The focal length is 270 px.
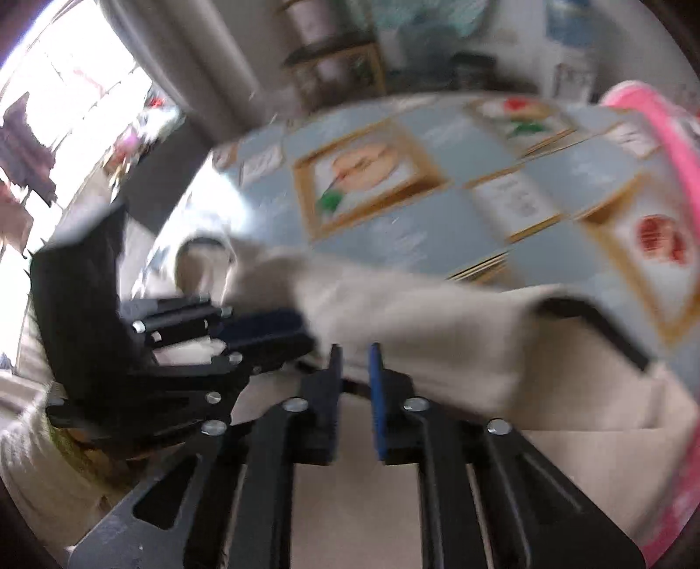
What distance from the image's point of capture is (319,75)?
45.51 inches

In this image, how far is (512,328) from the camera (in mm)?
114

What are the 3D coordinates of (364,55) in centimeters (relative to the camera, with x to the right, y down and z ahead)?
(4.2, -135.4, 113.9)

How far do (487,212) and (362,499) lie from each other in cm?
20.8

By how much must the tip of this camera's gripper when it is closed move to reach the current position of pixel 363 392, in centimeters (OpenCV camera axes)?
(0.2, 2.1, 1.0)

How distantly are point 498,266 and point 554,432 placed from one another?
0.367 feet

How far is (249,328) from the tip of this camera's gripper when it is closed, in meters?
0.07

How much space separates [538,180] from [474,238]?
93mm

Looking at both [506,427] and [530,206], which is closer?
[506,427]

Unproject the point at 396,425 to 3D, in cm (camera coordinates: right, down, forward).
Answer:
(1.2, 4.1, 7.2)

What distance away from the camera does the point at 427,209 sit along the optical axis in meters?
0.20

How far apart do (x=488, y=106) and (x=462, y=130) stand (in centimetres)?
7.0

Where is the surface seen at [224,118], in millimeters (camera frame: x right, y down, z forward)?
(-754, -953, 1165)

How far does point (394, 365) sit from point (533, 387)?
0.267 feet

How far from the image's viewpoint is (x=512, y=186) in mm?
186

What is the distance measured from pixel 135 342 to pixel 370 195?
0.681 ft

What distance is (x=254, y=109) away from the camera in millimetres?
1238

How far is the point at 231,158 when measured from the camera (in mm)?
342

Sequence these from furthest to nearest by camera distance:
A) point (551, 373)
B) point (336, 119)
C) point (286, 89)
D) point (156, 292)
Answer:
point (286, 89), point (336, 119), point (156, 292), point (551, 373)

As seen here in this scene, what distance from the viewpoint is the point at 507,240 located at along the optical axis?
16.8cm

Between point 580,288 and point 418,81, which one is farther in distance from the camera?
point 418,81

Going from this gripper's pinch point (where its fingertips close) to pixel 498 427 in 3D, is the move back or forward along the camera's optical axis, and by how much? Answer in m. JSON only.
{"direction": "back", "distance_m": 0.067}

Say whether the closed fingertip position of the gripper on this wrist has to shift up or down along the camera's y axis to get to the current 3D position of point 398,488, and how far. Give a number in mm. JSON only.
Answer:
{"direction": "down", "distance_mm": 67}

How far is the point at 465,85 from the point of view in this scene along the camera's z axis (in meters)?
0.94

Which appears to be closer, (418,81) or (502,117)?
(502,117)

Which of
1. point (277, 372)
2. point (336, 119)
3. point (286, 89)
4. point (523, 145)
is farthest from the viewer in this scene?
point (286, 89)

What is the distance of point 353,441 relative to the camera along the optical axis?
12.8 centimetres
